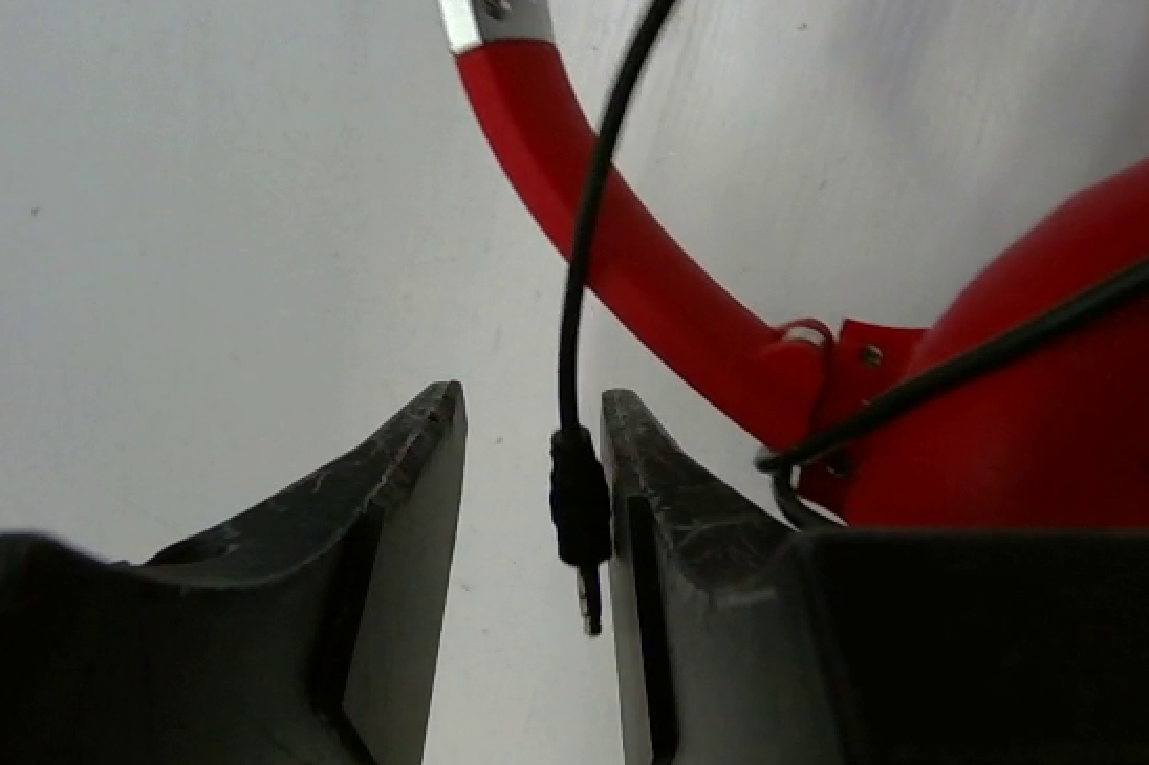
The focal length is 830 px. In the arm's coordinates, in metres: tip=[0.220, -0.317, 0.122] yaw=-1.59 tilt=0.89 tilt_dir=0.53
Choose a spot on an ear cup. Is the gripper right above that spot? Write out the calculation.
Ear cup: at (1116, 426)
Spot straight below the gripper: (741, 322)
Offset right in the image: about 0.088 m
Offset up in the image: about 0.019 m, after correcting for the viewing angle (in raw pixels, the point is below the landing spot)
Image right, in the arm's axes = (cos(yaw), sin(yaw)) = (cos(-1.59), sin(-1.59)) = (-0.019, -1.000)
Image up, in the arm's axes = (-sin(yaw), cos(yaw)) = (1.000, -0.019)
Move = offset right * image right + offset up * image up = 0.088 * (-0.019, -1.000) + 0.019 * (1.000, -0.019) = (0.017, -0.088) m
Goal = tip + move = (0.220, -0.317) + (0.017, -0.088) = (0.237, -0.405) m
Distance to move = sqrt(0.017^2 + (-0.088)^2) = 0.090 m
Lined up (within 0.02 m)? 0.090 >= 0.02, so no
